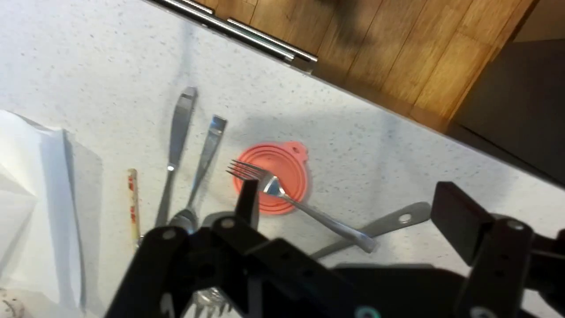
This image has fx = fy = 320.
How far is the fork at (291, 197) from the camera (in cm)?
38.9
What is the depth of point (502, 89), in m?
0.931
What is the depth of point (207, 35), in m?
0.358
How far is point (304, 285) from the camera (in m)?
0.080
